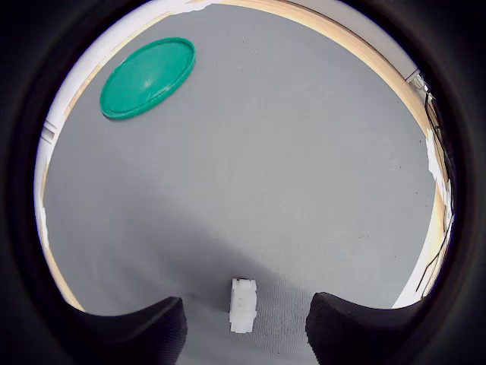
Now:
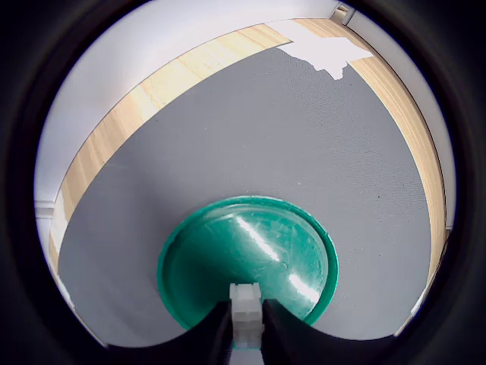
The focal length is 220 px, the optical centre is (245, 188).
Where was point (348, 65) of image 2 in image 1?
[212, 3]
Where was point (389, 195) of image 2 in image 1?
[238, 22]
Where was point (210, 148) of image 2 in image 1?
[135, 46]
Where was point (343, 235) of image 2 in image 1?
[198, 38]
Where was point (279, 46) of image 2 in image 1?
[171, 13]
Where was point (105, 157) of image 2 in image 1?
[93, 76]
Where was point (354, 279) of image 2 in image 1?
[218, 51]
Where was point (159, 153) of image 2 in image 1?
[115, 58]
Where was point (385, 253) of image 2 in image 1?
[250, 39]
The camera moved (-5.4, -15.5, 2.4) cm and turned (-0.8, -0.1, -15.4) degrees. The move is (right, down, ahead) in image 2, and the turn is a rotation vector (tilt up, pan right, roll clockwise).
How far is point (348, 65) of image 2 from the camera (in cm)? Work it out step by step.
In image 1: (212, 3)
Lens distortion: too large to triangulate
Depth by eye ~ 11.0 cm
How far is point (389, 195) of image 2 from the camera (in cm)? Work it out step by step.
In image 1: (238, 22)
Lens distortion: too large to triangulate
Depth by eye ~ 10.1 cm
